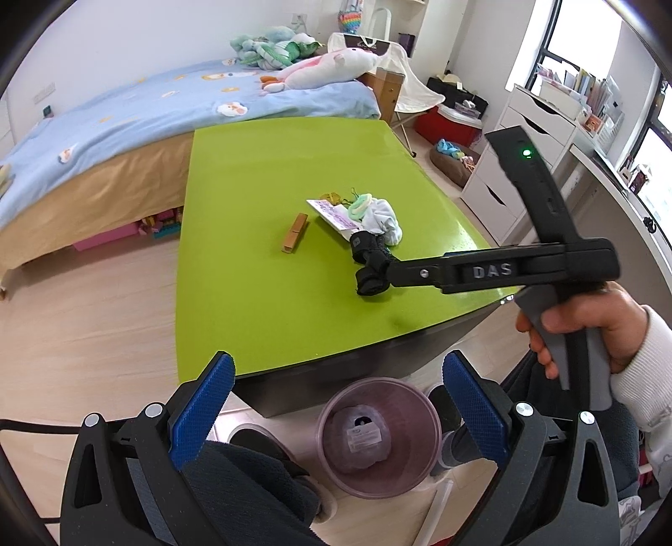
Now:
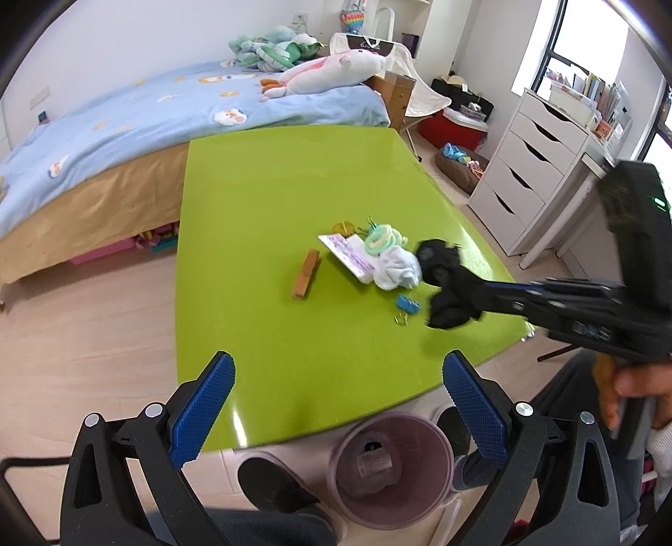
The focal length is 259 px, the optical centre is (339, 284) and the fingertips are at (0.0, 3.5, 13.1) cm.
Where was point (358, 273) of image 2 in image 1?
[342, 228]
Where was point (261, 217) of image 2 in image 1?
[257, 191]
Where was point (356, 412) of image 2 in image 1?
[335, 350]
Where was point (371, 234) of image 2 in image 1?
[354, 203]
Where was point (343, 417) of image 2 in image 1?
[323, 353]
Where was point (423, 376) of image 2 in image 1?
[402, 323]
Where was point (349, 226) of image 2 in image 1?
[335, 197]
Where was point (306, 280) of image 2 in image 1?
[294, 236]
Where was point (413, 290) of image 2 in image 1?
[395, 247]
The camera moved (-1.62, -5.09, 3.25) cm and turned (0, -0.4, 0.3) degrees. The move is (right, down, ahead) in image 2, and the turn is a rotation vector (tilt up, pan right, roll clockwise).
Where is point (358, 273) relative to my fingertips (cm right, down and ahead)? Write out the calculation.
Same point in image 1: (342, 228)
Lens distortion: small
Without the rotation = (342, 228) rotated by (0, 0.4, -0.3) degrees = (344, 228)
Shift in y = 228 - 273 = -45 px
Pixels from centre = 228 - 284 = -56 px
Depth = (focal length × move down - pixels from centre × move ahead) / shift = (259 × (-5.09) - (-56) × 3.25) / (-45) = (-1318.31 - (-182)) / (-45) = -1136.31 / (-45) = 25.3 cm
Right of the camera = (x - centre x) × depth / focal length = (358 - 339) × 25.3 / 259 = 1.9 cm
Down from the camera = (y - centre y) × depth / focal length = (273 - 284) × 25.3 / 259 = -1.1 cm
Offset = (right, down, depth) - fingertips = (1.9, -1.1, 25.3) - (0.0, 3.5, 13.1) = (1.9, -4.6, 12.2) cm
Between the fingers? no
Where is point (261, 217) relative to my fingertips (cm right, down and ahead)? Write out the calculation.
Same point in image 1: (257, 191)
Lens distortion: too large to triangulate
Estimated depth ≈ 32.7 cm
Right of the camera ≈ -10.4 cm
Down from the camera ≈ -8.9 cm
Offset = (right, down, depth) - fingertips = (-10.4, -8.9, 32.7) - (0.0, 3.5, 13.1) = (-10.4, -12.4, 19.6) cm
Between the fingers? no
